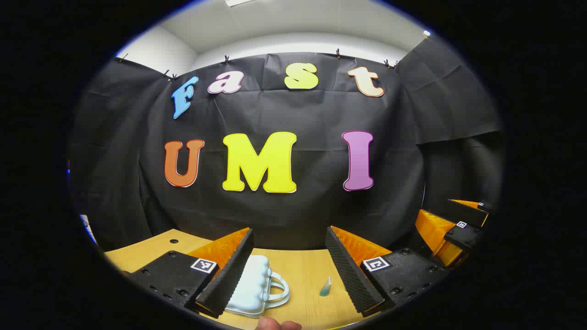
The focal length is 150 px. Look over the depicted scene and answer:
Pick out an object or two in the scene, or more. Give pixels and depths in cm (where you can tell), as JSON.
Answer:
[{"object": "wooden table", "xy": [302, 270], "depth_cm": 42.4}, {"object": "white suitcase", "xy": [254, 286]}, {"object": "small bluish tube", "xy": [326, 286]}]

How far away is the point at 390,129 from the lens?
59.5 centimetres

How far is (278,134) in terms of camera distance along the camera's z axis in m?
0.605

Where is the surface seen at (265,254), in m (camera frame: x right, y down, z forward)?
(-0.123, 0.450, 0.539)

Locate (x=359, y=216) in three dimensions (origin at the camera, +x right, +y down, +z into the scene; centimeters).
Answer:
(31.2, 26.5, 59.0)

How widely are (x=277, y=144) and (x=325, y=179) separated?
0.865 feet

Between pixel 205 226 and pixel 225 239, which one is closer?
pixel 225 239

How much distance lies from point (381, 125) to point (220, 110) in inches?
31.92

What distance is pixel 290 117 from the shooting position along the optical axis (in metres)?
0.613

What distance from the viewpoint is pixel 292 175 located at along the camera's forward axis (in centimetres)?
59.8

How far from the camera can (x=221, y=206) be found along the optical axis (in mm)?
595

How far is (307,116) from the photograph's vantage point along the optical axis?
613mm

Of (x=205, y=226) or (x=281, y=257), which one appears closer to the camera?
(x=281, y=257)

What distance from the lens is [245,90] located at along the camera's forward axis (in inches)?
24.63

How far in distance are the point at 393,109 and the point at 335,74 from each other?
0.386 metres

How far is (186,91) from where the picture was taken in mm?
615

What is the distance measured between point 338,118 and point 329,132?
3.83 inches
